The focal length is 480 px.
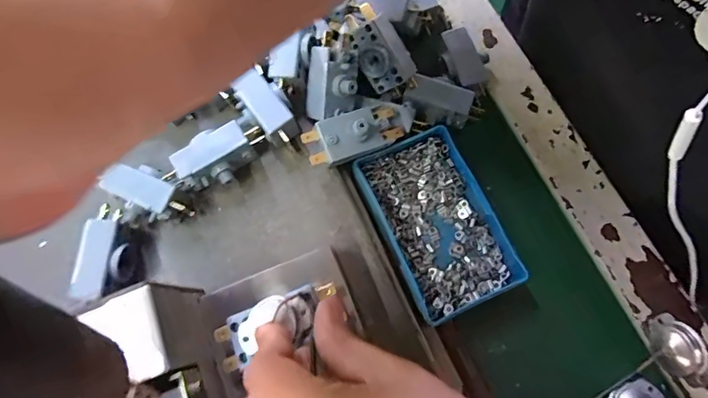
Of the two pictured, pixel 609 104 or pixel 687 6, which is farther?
pixel 609 104

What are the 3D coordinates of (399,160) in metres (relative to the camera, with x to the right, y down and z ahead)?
(0.032, -0.028, 0.329)

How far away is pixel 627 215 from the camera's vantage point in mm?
325

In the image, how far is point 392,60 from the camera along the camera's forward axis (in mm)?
310

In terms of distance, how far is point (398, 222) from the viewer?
323 mm

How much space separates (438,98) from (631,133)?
0.435ft

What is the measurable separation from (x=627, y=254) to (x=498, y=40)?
0.580 feet

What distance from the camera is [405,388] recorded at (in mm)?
185

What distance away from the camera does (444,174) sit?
33.0 centimetres

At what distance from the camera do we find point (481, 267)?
317 millimetres

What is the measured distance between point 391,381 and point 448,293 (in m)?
0.13

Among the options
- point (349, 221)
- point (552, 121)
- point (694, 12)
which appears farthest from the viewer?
point (552, 121)

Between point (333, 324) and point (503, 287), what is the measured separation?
13.3 cm

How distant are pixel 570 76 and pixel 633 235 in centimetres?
11.5

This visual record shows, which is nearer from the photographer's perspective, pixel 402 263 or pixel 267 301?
pixel 267 301

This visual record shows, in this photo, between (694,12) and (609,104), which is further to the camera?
(609,104)

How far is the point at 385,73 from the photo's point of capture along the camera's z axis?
316mm

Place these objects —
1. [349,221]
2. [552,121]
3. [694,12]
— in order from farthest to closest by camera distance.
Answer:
[552,121]
[349,221]
[694,12]

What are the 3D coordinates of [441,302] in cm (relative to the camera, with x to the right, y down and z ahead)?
(5.5, 6.4, 30.6)

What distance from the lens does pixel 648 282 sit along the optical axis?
0.31 m

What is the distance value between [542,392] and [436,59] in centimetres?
23.6

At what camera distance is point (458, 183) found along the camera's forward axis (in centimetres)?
32.9

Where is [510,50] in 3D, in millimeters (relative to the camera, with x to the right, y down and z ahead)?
(121, -115, 359)
